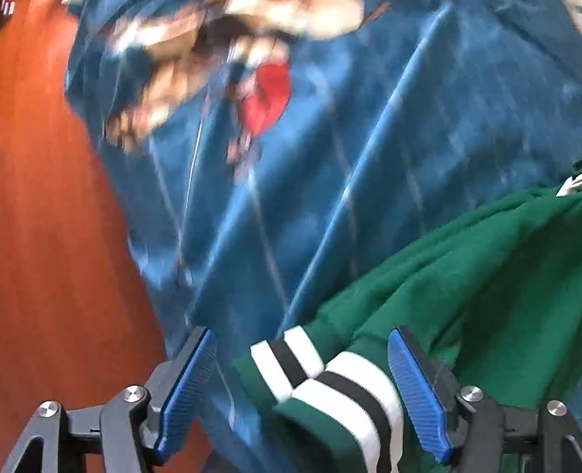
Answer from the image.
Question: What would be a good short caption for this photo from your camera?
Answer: Green garment on blue fabric

Question: I need to know which of the point at (x=349, y=128) and point (x=471, y=192) is farther from the camera. Reply in plain English.
Answer: Out of the point at (x=349, y=128) and point (x=471, y=192), the one further from the camera is point (x=471, y=192).

Question: How far off is point (x=462, y=163) from whoever took this picture? Reply in plain English.
Answer: The camera's distance to point (x=462, y=163) comes out to 24.9 centimetres.

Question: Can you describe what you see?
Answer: Blue and black gripper fingers are near a green garment with black and white striped edges, lying on wrinkled blue fabric with a printed design, beside a reddish-brown surface.

Question: Between the point at (x=349, y=128) and point (x=40, y=333), how far is it? Reply in plain English.
Answer: The segment joining point (x=40, y=333) and the point at (x=349, y=128) has a length of 75.9 centimetres.

Question: Depth of point (x=299, y=150) from the viewer? Reply in plain English.
Answer: The camera's distance to point (x=299, y=150) comes out to 20.2 centimetres.

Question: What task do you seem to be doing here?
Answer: Handling or folding a garment

